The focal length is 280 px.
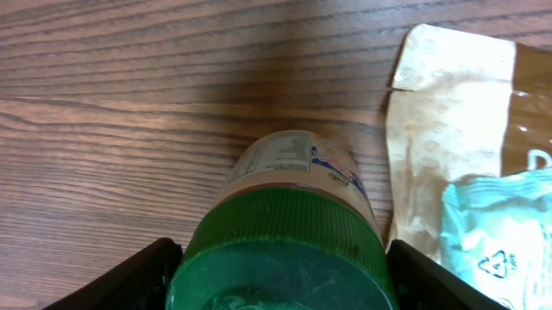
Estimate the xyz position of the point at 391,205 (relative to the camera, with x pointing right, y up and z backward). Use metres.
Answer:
(0.062, -0.027, -0.151)

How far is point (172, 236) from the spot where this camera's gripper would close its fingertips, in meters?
0.107

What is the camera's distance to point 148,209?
0.565ft

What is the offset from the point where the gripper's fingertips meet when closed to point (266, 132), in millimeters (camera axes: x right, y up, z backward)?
(-5, 46, -48)

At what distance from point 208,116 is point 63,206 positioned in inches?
4.78

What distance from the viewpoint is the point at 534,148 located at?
0.104 m

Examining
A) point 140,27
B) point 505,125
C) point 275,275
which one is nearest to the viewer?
point 275,275

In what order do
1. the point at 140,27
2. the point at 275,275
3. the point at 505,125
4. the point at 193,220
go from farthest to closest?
the point at 193,220, the point at 140,27, the point at 505,125, the point at 275,275

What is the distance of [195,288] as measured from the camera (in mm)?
70

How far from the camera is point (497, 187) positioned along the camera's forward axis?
9.9 cm

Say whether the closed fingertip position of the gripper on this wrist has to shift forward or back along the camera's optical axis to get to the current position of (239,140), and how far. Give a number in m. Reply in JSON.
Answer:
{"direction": "forward", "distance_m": 0.052}

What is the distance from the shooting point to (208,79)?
13.6cm

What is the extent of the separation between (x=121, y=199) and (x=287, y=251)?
0.147 metres

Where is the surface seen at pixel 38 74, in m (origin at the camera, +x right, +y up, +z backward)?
(-0.125, 0.043, -0.146)

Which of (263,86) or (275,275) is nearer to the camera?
(275,275)

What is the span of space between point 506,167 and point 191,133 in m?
0.140

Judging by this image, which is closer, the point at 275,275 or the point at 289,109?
the point at 275,275

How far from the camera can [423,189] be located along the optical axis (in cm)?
11.5

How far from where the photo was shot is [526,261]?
0.089 meters

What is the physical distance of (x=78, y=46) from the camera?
0.138 m

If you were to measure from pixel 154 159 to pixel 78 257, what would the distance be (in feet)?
0.351

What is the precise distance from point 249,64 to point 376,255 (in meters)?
0.098

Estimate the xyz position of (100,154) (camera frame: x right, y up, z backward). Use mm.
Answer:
(-102, 1, -161)

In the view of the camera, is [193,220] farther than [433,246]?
Yes

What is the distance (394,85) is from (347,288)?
0.093m

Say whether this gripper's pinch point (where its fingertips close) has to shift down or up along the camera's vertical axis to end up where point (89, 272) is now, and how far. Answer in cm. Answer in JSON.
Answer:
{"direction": "down", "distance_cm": 5.2}

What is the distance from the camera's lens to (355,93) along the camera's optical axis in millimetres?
130
